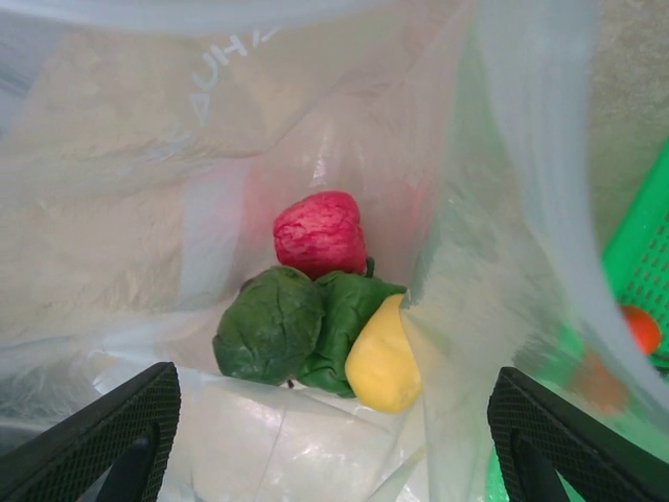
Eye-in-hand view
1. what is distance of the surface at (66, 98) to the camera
~40.8 cm
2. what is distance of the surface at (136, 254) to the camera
~35.3 cm
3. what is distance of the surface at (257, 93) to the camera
~36.2 cm
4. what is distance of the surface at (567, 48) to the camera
~34.0 cm
